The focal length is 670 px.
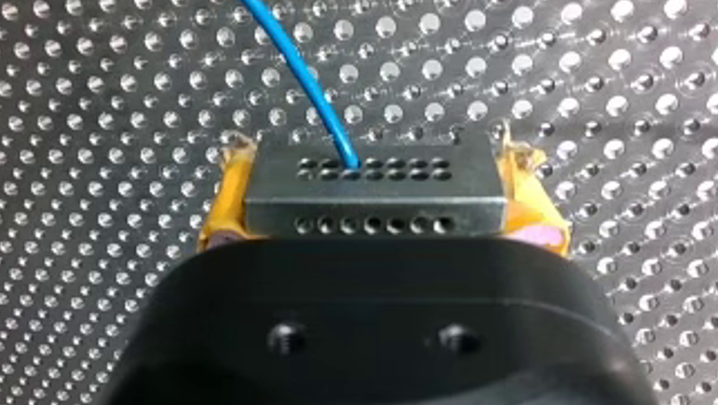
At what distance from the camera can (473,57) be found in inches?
12.01

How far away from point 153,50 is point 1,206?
16.0 centimetres

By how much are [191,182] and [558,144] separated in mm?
196

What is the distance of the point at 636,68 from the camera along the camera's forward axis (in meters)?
0.290

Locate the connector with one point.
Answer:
[372, 184]

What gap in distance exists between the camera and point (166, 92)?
351mm

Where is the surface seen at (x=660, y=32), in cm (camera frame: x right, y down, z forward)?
(12.5, -7.0, 28.2)

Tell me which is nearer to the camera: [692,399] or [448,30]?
[448,30]

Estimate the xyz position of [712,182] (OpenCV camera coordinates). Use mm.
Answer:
(158, -9, 303)

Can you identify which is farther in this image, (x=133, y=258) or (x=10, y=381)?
(x=10, y=381)

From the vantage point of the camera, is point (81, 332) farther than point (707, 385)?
Yes

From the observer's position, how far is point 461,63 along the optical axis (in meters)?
0.307

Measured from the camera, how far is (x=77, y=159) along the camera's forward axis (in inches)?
15.15

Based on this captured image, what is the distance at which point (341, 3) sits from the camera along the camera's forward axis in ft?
1.013

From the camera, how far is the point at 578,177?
31.7 centimetres

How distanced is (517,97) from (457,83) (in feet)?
0.093

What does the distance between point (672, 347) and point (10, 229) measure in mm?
392

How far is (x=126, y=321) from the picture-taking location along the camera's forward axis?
43.2 cm
